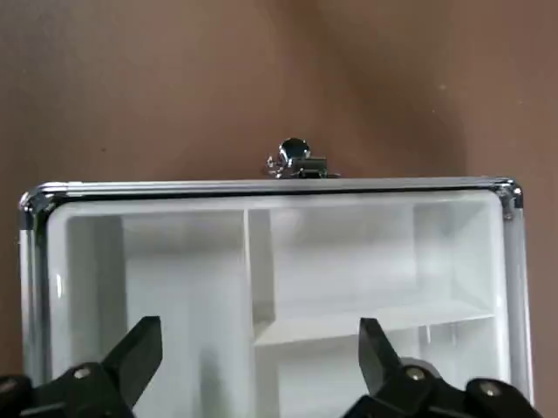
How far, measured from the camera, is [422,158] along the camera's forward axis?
30.9cm

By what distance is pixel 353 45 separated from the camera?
0.298m

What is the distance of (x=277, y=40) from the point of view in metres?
0.284

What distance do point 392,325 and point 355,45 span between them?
0.237m

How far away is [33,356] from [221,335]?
0.294 feet

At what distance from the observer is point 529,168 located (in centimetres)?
33.3

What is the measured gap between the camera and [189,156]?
26.6 cm

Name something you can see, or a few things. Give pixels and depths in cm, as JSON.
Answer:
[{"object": "pale partition", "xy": [349, 319], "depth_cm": 20.5}]

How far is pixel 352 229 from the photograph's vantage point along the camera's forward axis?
20.9cm

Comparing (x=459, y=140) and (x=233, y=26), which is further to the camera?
(x=459, y=140)

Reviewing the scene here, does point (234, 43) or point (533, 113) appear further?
point (533, 113)

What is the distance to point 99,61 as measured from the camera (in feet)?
0.838

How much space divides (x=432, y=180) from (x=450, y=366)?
0.125m

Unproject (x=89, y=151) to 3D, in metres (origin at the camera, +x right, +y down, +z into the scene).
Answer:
(-0.143, -0.047, 0.252)

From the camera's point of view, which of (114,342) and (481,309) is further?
(481,309)

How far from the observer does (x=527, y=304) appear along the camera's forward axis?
0.192 meters

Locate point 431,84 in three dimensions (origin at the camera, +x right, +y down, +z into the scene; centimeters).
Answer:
(14.0, -12.1, 31.3)

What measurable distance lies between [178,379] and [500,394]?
0.165 meters
